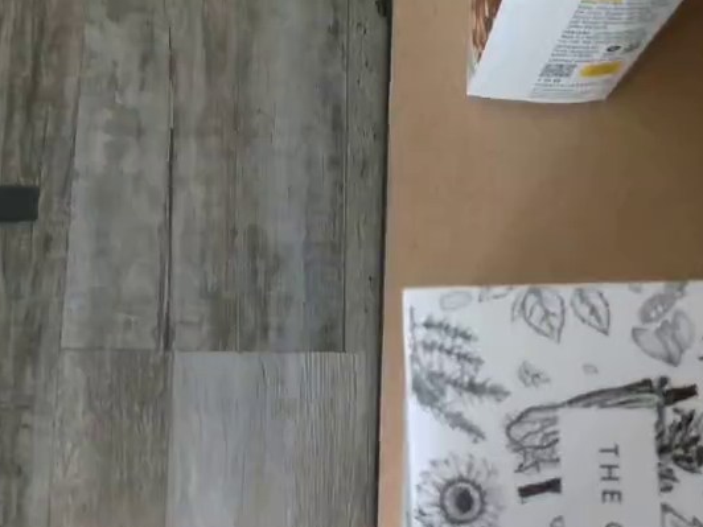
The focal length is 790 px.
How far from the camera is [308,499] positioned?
1.225ft

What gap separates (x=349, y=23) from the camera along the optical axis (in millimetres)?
418

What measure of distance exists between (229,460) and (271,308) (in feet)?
0.244

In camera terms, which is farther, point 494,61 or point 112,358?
point 112,358

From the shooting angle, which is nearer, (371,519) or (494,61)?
(494,61)

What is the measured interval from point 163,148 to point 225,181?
3.5cm

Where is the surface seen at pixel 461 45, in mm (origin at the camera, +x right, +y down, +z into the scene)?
(46, -91, 335)

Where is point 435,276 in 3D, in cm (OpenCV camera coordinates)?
(3.4, 0.5, 31.8)

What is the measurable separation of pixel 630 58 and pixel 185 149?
0.718 ft

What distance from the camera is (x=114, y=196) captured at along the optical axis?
0.401 m

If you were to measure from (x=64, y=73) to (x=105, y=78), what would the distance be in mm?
21

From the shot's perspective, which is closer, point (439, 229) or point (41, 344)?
point (439, 229)

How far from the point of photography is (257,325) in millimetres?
389

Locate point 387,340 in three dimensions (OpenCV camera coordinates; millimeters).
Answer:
(14, 31, 316)

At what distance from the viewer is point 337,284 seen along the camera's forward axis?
0.392m

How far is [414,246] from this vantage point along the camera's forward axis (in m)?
0.321

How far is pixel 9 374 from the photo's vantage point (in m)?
0.385

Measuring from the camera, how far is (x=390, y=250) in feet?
1.054

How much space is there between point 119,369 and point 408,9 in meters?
0.212

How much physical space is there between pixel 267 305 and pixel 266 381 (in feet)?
0.120

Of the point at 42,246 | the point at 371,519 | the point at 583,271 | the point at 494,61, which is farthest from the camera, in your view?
the point at 42,246

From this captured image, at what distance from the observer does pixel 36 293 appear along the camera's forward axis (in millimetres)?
392

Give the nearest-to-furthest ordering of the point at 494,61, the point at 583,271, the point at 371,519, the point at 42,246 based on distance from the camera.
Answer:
the point at 494,61, the point at 583,271, the point at 371,519, the point at 42,246
